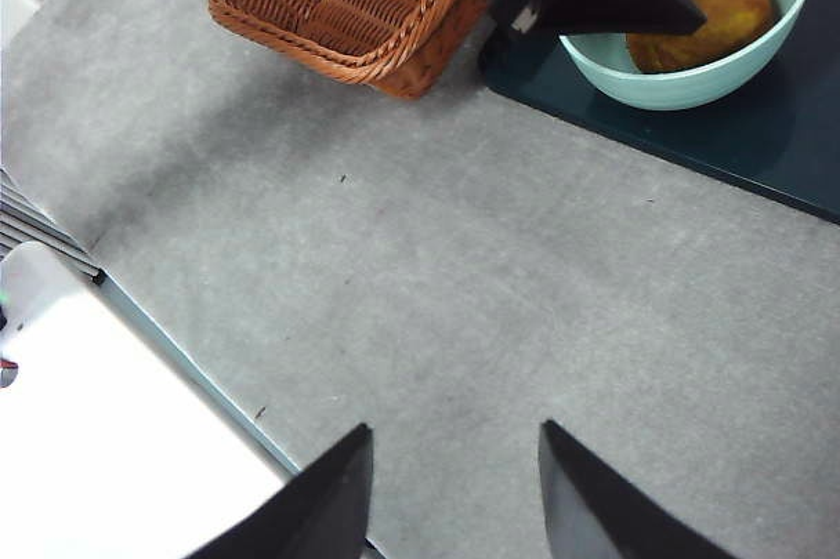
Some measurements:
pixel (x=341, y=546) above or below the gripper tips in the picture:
below
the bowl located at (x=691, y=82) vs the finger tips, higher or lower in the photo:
higher
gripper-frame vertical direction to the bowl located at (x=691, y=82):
up
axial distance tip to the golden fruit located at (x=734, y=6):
8.6 inches
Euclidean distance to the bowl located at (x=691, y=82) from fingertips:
9.1 inches
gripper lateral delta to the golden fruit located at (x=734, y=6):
right 5.2 inches
